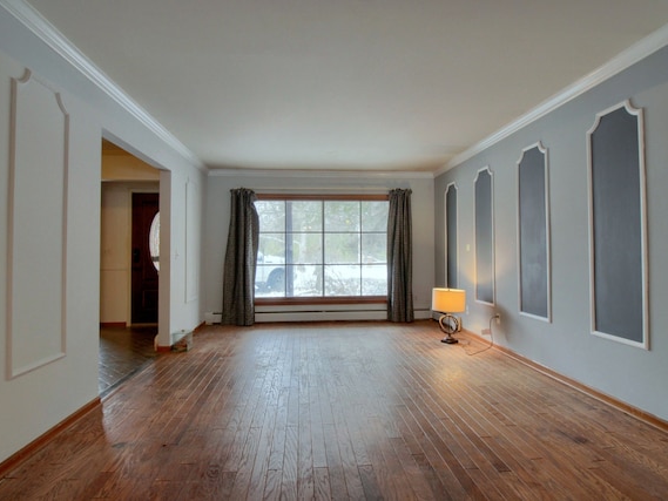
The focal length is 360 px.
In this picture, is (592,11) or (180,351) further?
(180,351)

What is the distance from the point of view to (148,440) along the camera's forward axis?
2228 millimetres

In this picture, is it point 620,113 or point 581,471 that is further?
point 620,113

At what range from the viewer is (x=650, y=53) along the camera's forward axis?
245cm

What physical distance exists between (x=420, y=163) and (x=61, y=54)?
4.61m

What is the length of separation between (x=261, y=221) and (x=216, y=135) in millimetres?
2073

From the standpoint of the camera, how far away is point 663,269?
7.83 feet

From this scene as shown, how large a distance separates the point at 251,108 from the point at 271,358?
2620 millimetres

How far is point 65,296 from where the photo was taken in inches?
95.3

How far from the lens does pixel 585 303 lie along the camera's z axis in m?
3.04

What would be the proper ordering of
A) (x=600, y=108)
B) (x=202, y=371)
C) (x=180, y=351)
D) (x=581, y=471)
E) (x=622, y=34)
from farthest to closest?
(x=180, y=351) > (x=202, y=371) > (x=600, y=108) > (x=622, y=34) > (x=581, y=471)

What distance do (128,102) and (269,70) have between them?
1.44 meters

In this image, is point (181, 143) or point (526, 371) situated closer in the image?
point (526, 371)

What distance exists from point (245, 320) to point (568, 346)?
14.3 ft

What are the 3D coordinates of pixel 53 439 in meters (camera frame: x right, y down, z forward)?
(-1.76, 1.18, 2.25)

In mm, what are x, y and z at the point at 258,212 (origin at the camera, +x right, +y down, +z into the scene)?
(-1280, -637, 6149)

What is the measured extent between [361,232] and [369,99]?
325 centimetres

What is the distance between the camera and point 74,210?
2517mm

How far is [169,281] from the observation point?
4.34 m

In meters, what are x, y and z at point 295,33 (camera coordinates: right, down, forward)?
(-0.25, -1.39, 2.33)

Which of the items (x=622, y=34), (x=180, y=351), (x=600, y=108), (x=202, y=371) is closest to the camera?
(x=622, y=34)

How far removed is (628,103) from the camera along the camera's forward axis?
2.62 m

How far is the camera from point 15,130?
1992 millimetres
